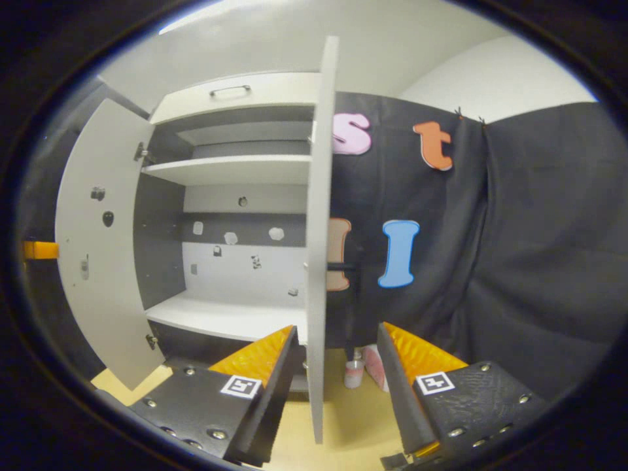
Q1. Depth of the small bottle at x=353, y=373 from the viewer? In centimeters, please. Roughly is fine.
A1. Estimated at 52 cm.

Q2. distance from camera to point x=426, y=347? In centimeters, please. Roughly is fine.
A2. About 9 cm from the camera.

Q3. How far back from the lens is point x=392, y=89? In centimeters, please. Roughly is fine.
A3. 192 cm, roughly.

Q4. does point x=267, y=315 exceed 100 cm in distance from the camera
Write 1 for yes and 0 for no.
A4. 0

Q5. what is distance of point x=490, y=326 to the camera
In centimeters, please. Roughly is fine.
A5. 61 cm, roughly.

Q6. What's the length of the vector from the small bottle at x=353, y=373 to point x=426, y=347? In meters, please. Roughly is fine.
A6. Just about 0.60 m.

